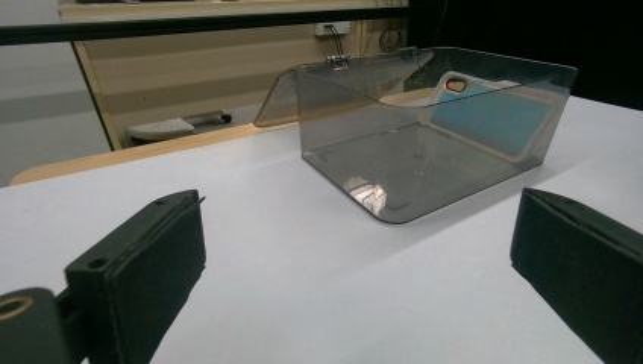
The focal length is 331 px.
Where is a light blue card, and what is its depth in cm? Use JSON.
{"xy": [493, 117], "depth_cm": 26.1}
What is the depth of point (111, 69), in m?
1.158
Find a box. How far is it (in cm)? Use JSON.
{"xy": [425, 143], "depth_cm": 23.3}
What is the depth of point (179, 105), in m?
1.340
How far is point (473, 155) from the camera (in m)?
0.271
